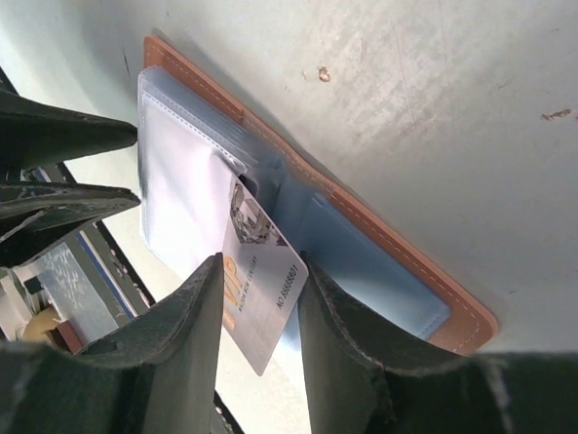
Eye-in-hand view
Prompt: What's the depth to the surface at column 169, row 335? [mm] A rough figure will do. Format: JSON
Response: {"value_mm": 79}

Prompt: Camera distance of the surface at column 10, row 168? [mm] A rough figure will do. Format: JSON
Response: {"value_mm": 206}

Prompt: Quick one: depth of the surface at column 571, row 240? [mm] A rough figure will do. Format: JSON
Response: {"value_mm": 91}

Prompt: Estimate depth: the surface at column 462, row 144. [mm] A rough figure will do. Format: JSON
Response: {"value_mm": 98}

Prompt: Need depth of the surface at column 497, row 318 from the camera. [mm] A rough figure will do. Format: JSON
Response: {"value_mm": 112}

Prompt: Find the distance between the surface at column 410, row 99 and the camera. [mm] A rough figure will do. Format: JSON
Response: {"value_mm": 102}

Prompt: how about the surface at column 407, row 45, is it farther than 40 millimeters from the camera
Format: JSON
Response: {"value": true}

